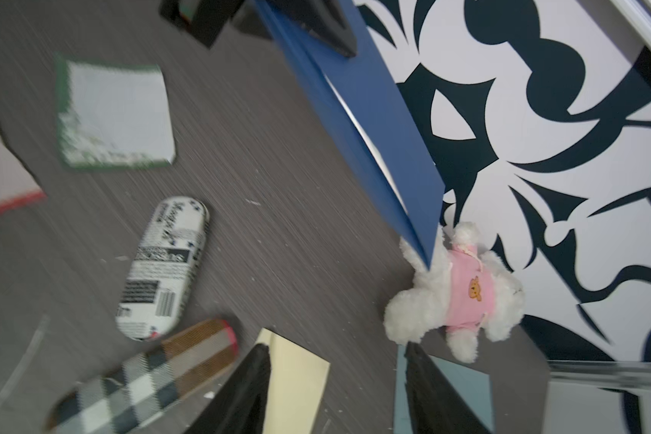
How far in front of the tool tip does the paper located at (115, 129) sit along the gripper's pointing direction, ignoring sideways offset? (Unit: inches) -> 11.4 inches
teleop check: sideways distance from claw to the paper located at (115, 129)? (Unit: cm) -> left 30.9 centimetres
